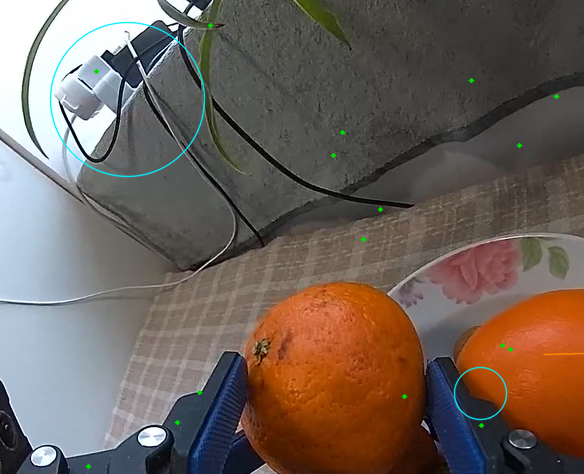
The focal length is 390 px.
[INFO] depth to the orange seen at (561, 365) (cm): 8.1
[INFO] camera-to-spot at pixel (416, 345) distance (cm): 11.2
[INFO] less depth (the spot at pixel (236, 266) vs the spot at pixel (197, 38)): spot at pixel (197, 38)
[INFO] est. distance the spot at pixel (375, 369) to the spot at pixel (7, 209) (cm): 51.5
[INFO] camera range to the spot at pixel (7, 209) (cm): 40.9
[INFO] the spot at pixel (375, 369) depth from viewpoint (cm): 10.1
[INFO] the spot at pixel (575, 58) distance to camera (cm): 15.0
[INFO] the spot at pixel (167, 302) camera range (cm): 49.7
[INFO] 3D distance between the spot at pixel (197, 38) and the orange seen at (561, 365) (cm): 26.6
